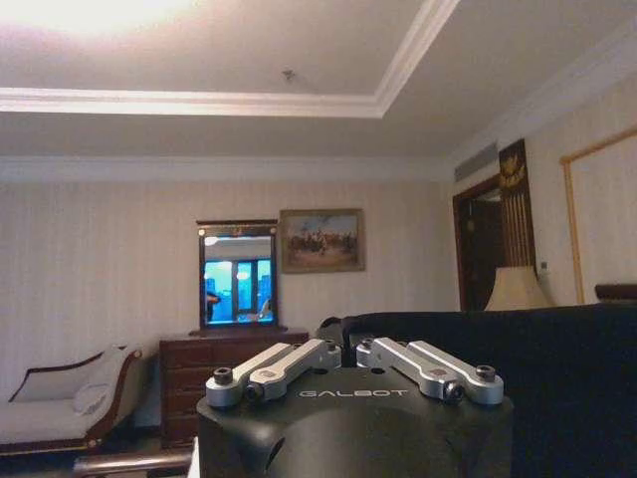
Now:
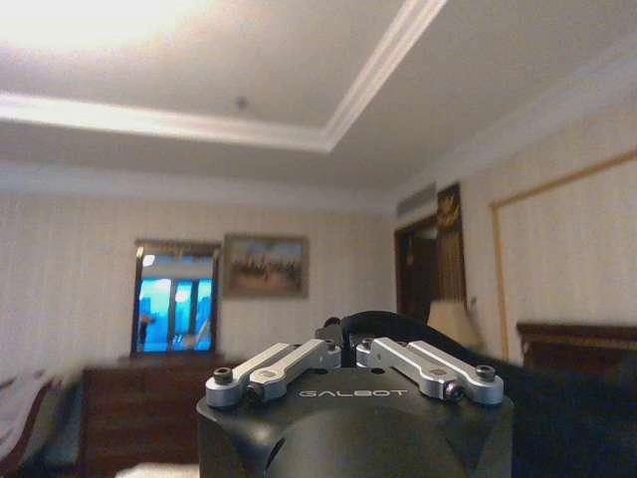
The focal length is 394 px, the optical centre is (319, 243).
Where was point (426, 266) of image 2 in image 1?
[489, 232]
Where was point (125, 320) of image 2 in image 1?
[193, 297]
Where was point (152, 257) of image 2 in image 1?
[213, 237]
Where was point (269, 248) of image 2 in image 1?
[324, 222]
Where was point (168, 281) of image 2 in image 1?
[230, 260]
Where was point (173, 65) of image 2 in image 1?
[219, 42]
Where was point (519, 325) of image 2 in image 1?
[598, 288]
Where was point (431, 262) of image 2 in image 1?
[494, 227]
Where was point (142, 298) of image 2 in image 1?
[207, 277]
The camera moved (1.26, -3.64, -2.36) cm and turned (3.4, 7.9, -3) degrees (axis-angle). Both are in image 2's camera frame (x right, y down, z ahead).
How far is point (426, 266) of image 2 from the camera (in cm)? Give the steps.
Match in image 1: (489, 232)
Lens distortion: small
Corrected for the turn = (489, 232) rotated by (-3.4, -7.9, 3) degrees = (428, 262)
Shift in y = 262 - 266 = -4 px, too small to triangulate
Estimated depth: about 367.6 cm
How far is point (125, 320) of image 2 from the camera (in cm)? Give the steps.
Match in image 1: (193, 297)
Lens distortion: small
Corrected for the turn = (193, 297) rotated by (-3.4, -7.9, 3) degrees = (125, 316)
Shift in y = 316 - 320 = -4 px, too small to triangulate
Estimated depth: about 323.2 cm
